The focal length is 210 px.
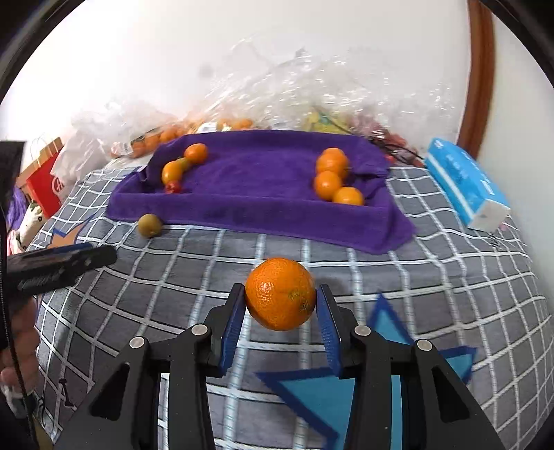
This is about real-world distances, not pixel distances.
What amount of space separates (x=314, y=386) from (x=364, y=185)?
209 mm

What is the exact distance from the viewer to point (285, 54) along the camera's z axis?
339 millimetres

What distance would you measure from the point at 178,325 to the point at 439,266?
23.0cm

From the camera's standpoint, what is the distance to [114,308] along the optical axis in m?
0.143

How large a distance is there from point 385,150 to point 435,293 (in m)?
0.268

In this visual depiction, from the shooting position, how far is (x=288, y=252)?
193 millimetres

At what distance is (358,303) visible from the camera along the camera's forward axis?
152 millimetres

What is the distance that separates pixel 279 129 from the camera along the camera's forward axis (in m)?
0.334

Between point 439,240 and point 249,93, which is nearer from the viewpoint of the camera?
point 439,240

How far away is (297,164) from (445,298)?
258 millimetres

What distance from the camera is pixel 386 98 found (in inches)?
13.99

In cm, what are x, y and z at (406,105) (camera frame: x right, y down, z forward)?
(28.1, -29.4, 35.2)

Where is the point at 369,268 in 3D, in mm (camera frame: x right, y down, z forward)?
(76, 28, 172)

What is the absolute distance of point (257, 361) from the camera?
123mm

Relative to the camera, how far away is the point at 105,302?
0.475ft

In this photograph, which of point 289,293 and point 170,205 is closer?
point 289,293

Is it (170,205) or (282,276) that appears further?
(170,205)

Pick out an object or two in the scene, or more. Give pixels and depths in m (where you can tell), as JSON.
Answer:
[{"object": "grey checked blanket", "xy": [194, 277], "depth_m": 0.175}, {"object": "purple towel", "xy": [256, 187], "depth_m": 0.264}, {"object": "red paper bag", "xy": [45, 180]}, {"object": "blue tissue pack", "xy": [464, 187]}]
